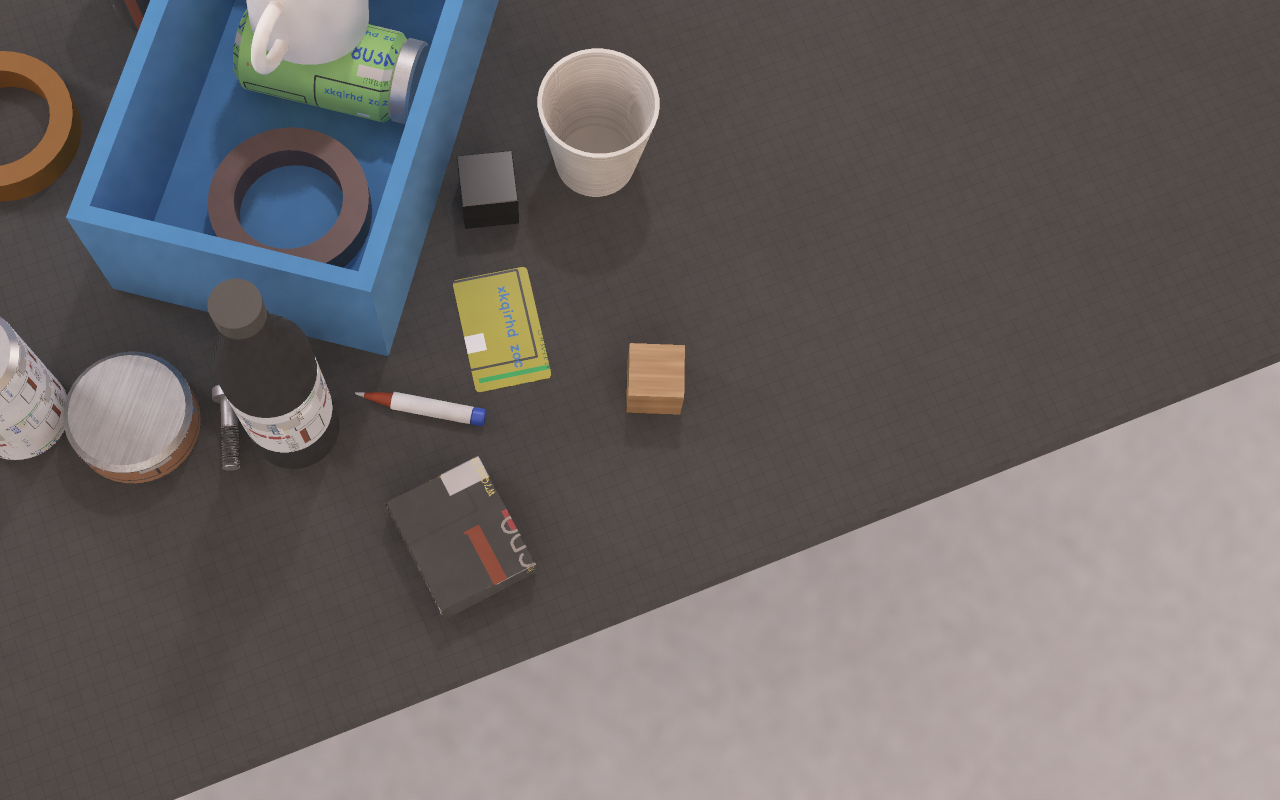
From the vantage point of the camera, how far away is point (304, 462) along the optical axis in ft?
3.68

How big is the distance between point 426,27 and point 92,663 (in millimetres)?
516

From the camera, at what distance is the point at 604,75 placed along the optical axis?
3.830 feet

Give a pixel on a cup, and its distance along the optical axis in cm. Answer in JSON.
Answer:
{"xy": [597, 118], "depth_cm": 121.3}

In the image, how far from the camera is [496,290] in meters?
1.18

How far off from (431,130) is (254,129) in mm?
168

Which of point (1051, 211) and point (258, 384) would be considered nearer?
point (258, 384)

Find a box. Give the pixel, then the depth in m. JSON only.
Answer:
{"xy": [461, 537], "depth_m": 1.095}

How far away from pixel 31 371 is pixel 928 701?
47.67 inches

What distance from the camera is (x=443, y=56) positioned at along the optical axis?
3.617 feet

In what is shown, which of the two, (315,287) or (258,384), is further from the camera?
(315,287)

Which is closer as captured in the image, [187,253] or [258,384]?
[258,384]

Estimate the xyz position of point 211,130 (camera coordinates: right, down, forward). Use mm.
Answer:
(-311, -196, 1205)

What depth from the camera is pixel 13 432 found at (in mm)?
1072

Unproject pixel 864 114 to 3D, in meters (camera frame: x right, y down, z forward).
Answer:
(0.168, -0.213, 1.240)

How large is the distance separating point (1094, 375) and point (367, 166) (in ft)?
1.78

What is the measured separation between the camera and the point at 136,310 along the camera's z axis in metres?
1.16

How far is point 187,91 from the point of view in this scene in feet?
3.89

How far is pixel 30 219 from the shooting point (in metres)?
1.18
